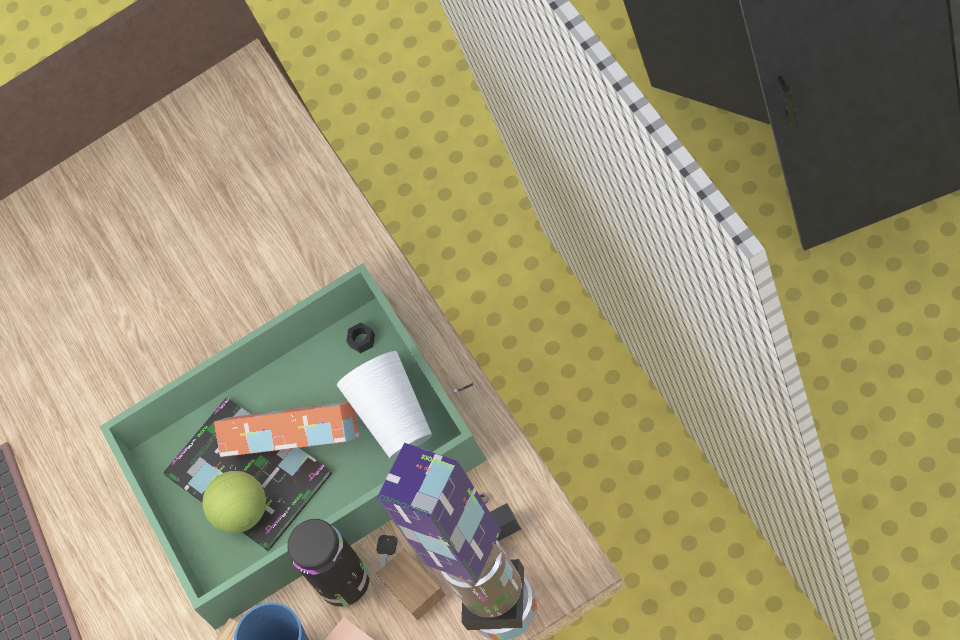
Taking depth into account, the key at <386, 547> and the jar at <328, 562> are 0.14 m apart.
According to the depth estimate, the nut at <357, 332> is 2.99 m from the camera.
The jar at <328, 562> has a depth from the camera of 2.72 m.
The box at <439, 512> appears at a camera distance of 2.43 m.
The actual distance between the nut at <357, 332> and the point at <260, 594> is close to 0.37 m.
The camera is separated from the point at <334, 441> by 2.85 m.
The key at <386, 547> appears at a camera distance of 2.85 m.
